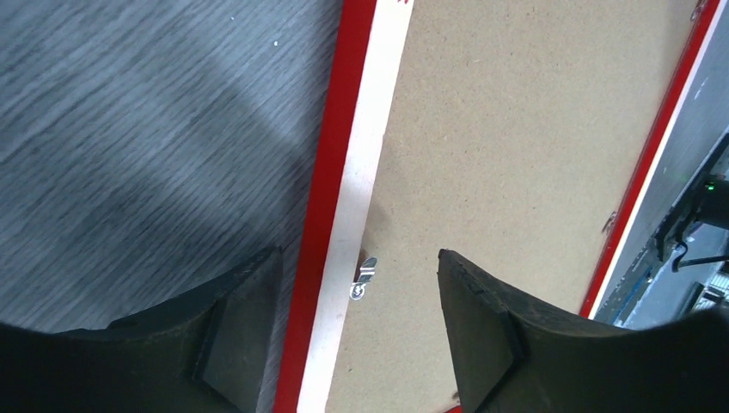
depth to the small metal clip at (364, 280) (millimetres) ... 167
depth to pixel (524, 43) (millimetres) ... 180
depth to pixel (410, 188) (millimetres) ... 167
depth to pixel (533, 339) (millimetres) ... 63
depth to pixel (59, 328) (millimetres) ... 114
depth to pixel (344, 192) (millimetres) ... 134
